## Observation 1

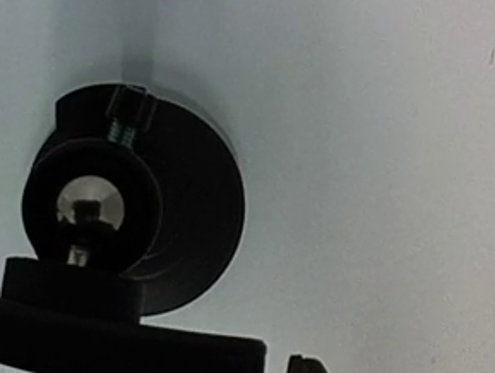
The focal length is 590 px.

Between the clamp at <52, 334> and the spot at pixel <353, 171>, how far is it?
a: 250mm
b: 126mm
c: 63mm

a

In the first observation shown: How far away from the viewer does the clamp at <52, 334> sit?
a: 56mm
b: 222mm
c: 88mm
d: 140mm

c

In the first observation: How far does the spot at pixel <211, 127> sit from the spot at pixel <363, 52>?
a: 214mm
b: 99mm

b

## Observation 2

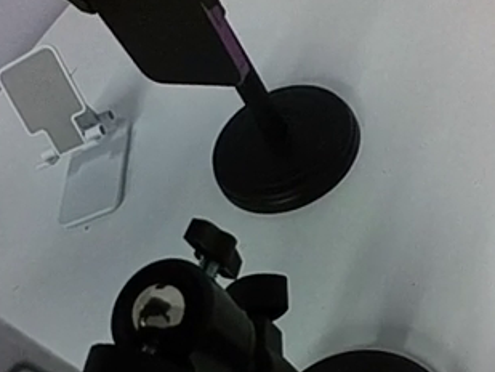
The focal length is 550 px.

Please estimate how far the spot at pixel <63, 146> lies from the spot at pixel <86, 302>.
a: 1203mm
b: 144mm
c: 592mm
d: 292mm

b

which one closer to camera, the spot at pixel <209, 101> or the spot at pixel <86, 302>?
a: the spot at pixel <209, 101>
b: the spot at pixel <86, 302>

b

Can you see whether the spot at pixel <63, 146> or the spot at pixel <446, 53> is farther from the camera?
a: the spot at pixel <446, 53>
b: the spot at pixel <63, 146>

b

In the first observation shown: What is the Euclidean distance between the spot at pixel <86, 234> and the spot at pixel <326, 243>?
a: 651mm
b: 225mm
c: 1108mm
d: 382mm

b

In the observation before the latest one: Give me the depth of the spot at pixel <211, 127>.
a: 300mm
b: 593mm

a

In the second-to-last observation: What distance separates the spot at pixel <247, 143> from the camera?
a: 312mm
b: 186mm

a

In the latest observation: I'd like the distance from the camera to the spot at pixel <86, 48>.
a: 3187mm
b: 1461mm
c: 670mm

c

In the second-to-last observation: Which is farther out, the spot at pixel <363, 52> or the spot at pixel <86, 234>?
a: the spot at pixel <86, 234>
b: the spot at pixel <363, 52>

b

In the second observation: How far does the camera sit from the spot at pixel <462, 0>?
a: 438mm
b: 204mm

a

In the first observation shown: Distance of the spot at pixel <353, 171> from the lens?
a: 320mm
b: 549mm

a

